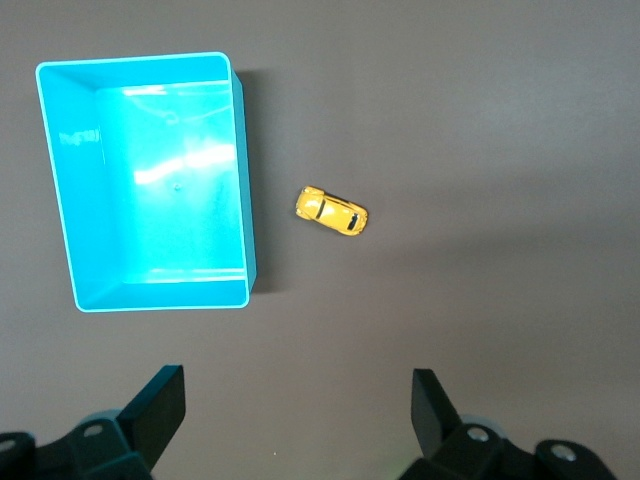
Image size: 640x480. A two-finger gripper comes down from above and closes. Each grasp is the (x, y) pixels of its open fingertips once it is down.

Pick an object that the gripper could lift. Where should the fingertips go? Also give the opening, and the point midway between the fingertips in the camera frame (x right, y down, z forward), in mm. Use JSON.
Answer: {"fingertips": [[324, 231], [339, 192]], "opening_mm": 62, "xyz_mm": [14, -48, 582]}

